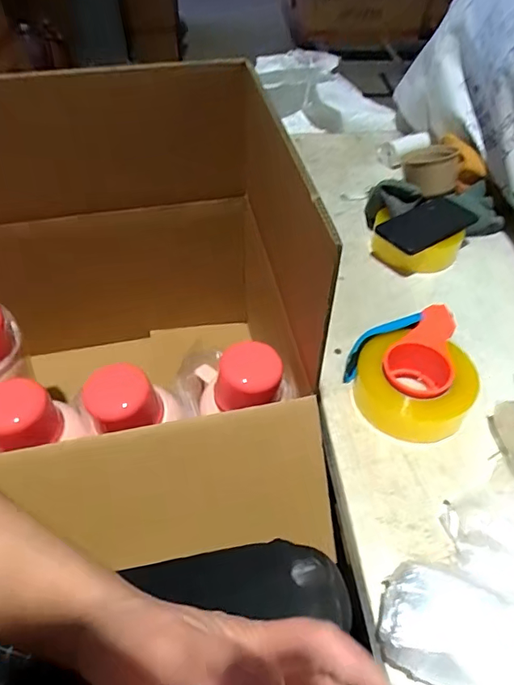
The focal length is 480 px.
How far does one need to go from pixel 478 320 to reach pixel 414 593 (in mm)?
434

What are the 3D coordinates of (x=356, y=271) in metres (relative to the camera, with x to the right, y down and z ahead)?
(0.154, -0.110, 0.740)

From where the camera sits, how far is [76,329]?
90.2 cm

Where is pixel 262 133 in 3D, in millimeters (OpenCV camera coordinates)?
(10, -395, 902)

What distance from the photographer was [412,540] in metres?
0.467

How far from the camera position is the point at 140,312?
2.961 ft

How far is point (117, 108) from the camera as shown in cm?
75.1

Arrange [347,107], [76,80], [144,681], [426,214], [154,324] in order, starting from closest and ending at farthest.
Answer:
[144,681], [76,80], [426,214], [154,324], [347,107]

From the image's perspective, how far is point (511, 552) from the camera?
44.9cm

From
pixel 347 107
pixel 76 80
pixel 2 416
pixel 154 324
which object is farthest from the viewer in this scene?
pixel 347 107

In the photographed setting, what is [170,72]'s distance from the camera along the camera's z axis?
64.2 centimetres

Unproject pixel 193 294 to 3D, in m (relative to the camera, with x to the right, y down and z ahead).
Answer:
(-0.119, -0.090, 0.895)

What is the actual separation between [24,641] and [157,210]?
62.5 centimetres

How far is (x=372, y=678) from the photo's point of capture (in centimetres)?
24.1

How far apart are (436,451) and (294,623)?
0.332m

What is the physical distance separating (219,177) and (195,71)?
0.424m

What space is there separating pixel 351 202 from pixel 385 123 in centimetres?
33.7

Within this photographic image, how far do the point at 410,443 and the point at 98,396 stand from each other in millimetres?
355

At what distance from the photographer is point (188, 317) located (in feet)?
3.115

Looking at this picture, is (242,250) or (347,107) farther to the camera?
(347,107)

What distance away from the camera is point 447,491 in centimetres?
49.5

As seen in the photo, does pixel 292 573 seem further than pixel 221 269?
No

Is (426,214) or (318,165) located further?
(318,165)
